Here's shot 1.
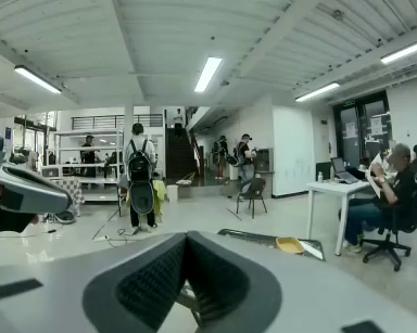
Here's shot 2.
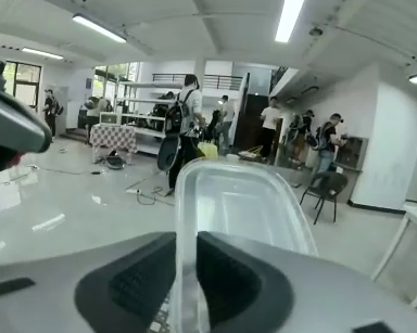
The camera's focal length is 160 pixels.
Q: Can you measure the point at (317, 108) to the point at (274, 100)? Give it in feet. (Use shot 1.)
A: 5.3ft
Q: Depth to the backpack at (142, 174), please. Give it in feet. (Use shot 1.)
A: 7.4ft
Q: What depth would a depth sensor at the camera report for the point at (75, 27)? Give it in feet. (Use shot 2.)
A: 6.7ft
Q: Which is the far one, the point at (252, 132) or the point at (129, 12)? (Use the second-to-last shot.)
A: the point at (252, 132)
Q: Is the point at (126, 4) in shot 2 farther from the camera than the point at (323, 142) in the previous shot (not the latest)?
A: nope
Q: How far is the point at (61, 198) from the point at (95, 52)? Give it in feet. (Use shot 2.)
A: 15.1ft
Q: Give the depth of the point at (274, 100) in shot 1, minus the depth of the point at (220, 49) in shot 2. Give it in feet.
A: 2.2ft
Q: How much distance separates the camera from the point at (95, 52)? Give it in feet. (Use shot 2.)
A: 11.6ft
